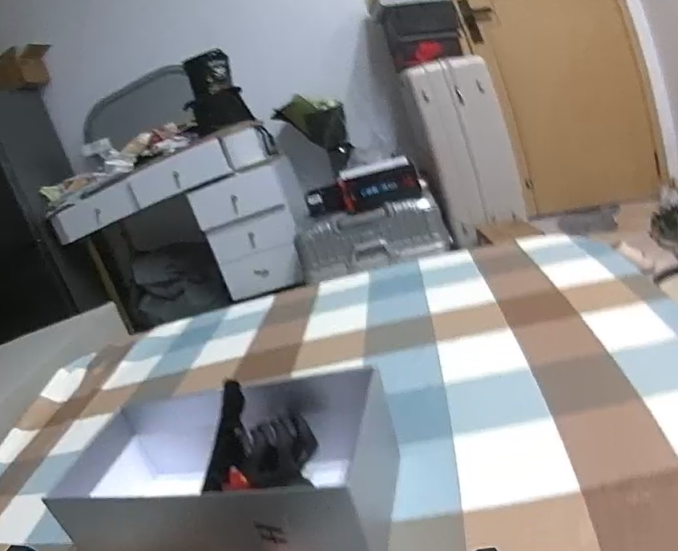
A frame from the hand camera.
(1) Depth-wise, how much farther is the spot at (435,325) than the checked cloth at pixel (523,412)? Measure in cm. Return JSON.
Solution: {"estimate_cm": 15}
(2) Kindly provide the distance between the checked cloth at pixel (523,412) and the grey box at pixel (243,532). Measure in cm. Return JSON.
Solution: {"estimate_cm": 19}
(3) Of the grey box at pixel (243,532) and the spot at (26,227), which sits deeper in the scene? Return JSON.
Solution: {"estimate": "spot at (26,227)"}
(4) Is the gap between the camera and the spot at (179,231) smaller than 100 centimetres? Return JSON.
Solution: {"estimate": false}
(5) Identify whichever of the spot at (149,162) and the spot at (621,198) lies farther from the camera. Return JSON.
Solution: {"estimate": "spot at (621,198)"}
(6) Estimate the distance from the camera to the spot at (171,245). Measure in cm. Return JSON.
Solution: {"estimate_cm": 217}
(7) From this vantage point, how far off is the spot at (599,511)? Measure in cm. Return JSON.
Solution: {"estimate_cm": 20}
